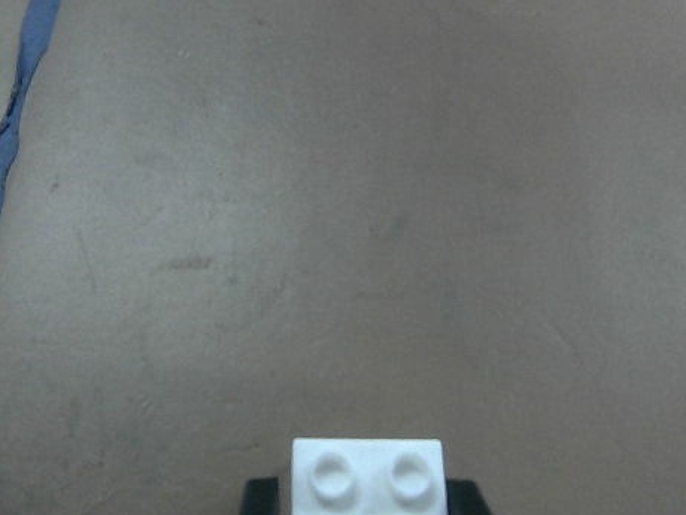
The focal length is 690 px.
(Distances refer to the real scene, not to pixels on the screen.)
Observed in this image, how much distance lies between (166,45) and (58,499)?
140mm

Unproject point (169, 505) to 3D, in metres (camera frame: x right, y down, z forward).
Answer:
(-0.040, 0.057, 0.156)

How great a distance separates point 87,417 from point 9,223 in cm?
6.1

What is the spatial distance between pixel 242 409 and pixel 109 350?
3.7 centimetres

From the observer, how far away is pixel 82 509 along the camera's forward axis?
6.05 inches

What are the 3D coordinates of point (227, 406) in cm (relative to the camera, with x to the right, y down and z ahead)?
(-2.8, 3.7, 16.7)

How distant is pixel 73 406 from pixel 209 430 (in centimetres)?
3.4

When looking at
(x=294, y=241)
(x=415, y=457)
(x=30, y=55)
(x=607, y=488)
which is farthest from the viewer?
(x=30, y=55)

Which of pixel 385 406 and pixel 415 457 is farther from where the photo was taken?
pixel 385 406

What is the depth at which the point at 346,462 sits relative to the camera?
14.4cm

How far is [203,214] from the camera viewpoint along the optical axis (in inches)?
7.57

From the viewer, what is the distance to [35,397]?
164 millimetres

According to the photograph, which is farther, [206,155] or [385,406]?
[206,155]

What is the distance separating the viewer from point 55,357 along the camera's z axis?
6.67 inches

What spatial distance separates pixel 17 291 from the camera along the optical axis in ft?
0.580

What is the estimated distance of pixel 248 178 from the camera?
0.199m

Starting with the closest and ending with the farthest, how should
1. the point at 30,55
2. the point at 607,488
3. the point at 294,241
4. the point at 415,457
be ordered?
1. the point at 415,457
2. the point at 607,488
3. the point at 294,241
4. the point at 30,55

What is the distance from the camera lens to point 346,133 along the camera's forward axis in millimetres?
209

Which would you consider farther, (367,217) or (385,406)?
(367,217)

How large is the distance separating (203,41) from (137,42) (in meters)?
0.021

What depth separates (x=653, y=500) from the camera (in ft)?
0.543

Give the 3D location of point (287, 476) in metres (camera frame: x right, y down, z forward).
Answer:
(-0.013, 0.052, 0.161)
